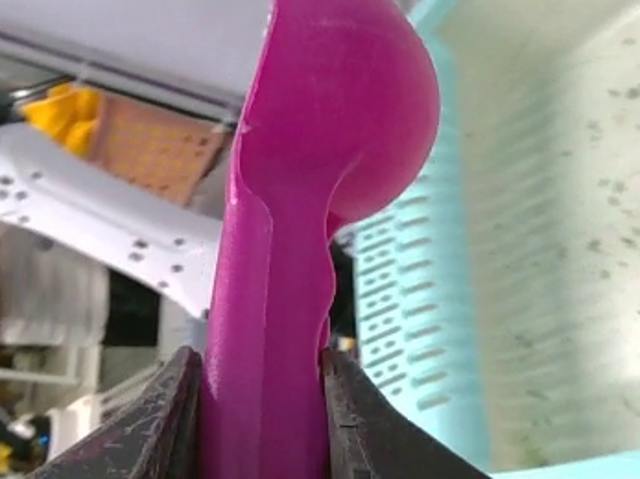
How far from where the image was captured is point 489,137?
0.521 metres

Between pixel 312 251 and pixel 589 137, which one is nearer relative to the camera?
pixel 312 251

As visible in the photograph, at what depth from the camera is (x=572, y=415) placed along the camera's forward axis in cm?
41.7

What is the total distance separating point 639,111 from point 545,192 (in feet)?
0.247

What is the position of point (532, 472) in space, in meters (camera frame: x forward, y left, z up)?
(0.280, -0.082, -0.090)

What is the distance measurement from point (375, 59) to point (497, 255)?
0.358 meters

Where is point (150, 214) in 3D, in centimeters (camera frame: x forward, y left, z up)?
(49.4, 11.7, 1.7)

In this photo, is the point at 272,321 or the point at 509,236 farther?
the point at 509,236

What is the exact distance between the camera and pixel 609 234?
0.420 m

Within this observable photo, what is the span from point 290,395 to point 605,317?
33.3 centimetres

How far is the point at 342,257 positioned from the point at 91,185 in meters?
0.181

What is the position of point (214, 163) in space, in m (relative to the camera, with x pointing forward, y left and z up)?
(0.979, 0.143, 0.103)

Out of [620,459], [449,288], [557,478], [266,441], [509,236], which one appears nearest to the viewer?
[266,441]

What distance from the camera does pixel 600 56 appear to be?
1.483ft

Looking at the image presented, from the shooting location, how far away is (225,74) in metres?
0.810

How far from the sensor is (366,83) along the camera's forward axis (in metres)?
0.155

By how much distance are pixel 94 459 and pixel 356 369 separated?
0.176ft

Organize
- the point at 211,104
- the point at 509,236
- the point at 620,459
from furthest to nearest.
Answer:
the point at 211,104, the point at 509,236, the point at 620,459

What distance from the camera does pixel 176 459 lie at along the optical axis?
97mm

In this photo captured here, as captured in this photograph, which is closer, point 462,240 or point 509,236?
point 462,240

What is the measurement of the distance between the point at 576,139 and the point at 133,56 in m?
0.497

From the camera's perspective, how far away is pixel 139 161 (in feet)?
3.053

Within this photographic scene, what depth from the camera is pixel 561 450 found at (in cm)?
41.8
